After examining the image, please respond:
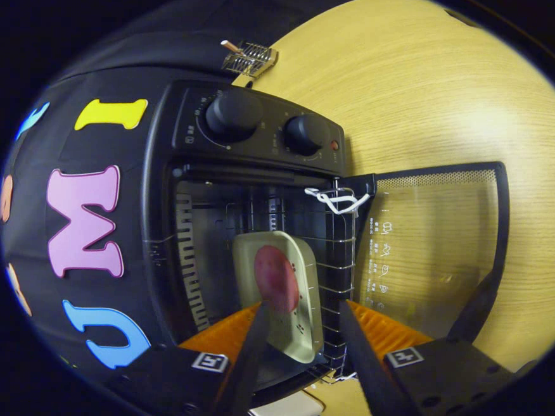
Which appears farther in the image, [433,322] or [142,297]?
[142,297]

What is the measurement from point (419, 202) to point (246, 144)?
154 mm

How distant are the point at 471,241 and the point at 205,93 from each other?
23.4 cm

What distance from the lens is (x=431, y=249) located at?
14.3cm

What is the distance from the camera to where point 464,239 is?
11.8cm

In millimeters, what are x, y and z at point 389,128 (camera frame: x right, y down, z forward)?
(112, -97, 177)

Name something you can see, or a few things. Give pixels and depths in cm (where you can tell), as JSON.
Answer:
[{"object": "metal clip", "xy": [249, 57]}, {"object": "wooden table", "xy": [446, 94], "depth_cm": 11.7}, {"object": "pale rectangular tray", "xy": [304, 284]}, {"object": "black toaster oven", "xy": [243, 145], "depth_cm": 12.2}, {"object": "white cord", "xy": [335, 201]}, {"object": "wire rack", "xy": [339, 265]}]

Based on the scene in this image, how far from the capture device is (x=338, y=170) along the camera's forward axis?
17.3 centimetres

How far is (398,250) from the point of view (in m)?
0.170

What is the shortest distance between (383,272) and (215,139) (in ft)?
0.659

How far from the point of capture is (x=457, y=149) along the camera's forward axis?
0.401ft

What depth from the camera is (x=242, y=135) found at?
11.6 centimetres

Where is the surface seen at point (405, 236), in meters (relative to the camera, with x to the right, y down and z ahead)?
(0.119, 0.029, 0.166)

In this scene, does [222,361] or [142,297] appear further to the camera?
[142,297]

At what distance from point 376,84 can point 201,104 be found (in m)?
0.197

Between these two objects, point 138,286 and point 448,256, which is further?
point 138,286

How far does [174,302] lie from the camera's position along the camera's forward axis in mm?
94

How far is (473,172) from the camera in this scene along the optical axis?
4.37 inches
